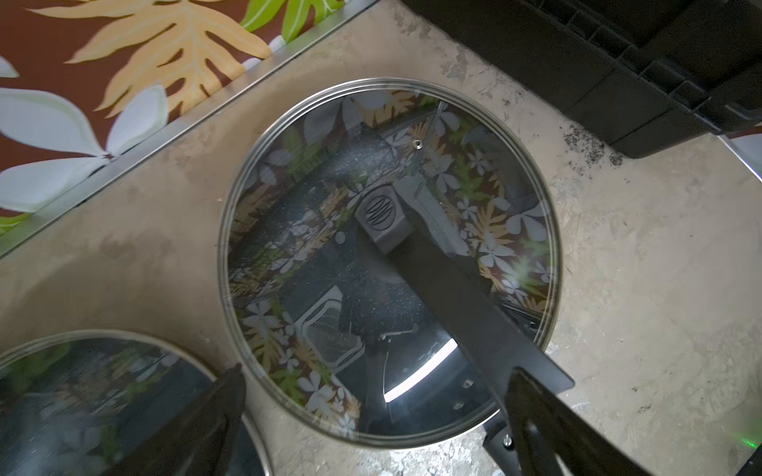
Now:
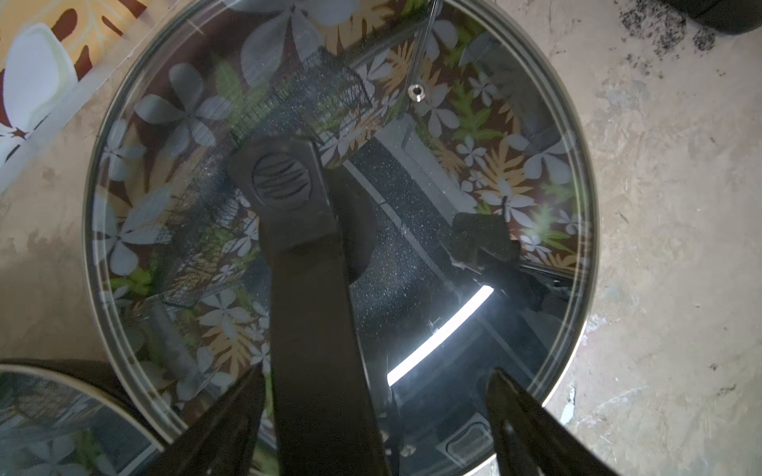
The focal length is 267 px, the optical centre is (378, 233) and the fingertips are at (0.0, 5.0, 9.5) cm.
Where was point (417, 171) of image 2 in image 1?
[427, 216]
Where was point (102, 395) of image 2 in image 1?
[189, 356]
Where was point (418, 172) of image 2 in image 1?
[429, 218]
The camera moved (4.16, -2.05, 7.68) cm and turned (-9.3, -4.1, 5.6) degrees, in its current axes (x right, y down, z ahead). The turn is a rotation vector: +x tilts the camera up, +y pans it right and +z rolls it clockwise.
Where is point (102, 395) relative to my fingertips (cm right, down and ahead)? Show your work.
In image 1: (189, 356)
Lens distortion: small
Without the rotation = (189, 356) rotated by (9.3, 4.1, -5.6) degrees = (236, 318)
Disparity in x = 236 − 102 = 134 px
Pixels from centre = 236 − 378 = -142 px
Depth = (focal length × move right − pixels from centre × move ahead) / disparity = (267 × 4.16 − (-142) × 7.68) / 134 = (1110.72 − (-1090.56)) / 134 = 2201.28 / 134 = 16.4 cm
Right of the camera ≈ -17.0 cm
Down from the camera ≈ 9.3 cm
From the fingertips = (right, down, depth) − fingertips = (-17.0, 9.3, 16.4) − (0.0, 5.0, 9.5) = (-17.0, 4.3, 6.9) cm
Would closing now pinch that exact spot? no
